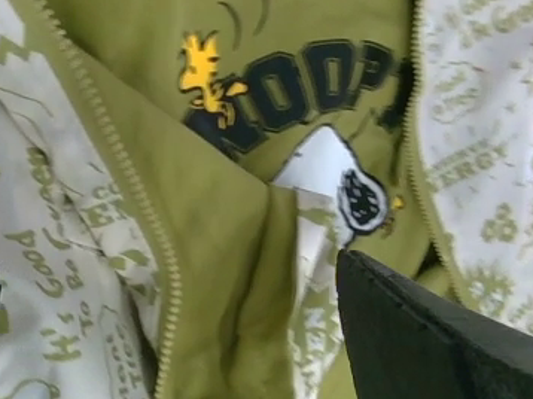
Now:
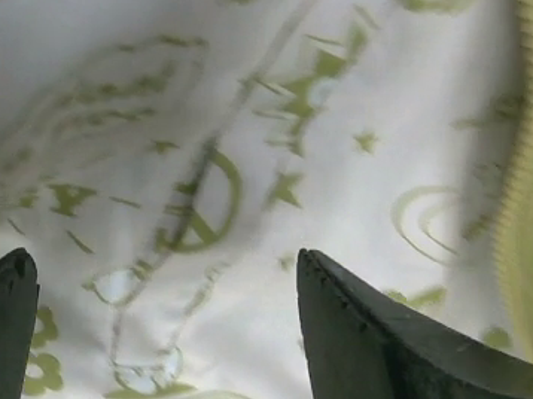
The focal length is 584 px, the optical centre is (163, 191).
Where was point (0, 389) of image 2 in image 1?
on the gripper
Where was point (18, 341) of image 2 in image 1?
on the gripper
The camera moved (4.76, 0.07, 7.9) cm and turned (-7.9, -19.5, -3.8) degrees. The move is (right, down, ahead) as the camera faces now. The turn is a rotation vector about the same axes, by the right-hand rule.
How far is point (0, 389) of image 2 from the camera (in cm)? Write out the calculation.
Match in image 1: it moves with the camera, so can't triangulate
Depth ≈ 11.8 cm
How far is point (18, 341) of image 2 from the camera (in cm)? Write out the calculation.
Match in image 1: it moves with the camera, so can't triangulate
Depth ≈ 13.1 cm
